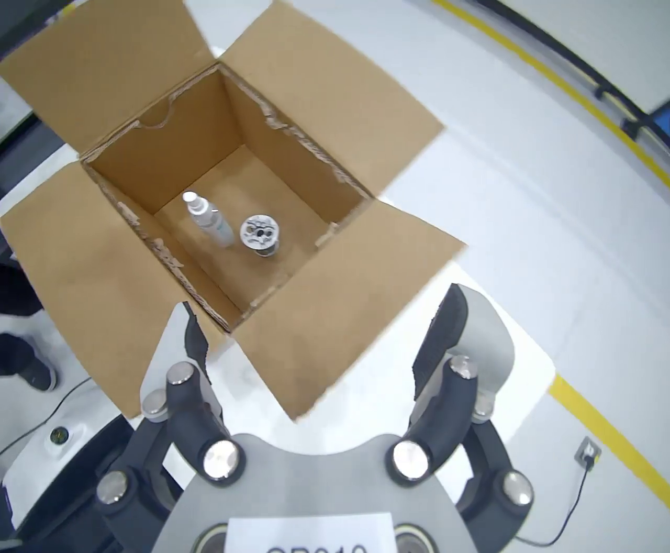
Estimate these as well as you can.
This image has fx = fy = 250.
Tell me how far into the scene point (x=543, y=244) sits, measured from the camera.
115.7 centimeters
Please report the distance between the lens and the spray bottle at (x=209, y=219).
34.8 centimeters
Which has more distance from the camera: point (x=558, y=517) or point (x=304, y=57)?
Point (x=558, y=517)
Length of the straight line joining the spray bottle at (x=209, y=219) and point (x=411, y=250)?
26.9 centimeters
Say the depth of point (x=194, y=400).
7.1 centimeters
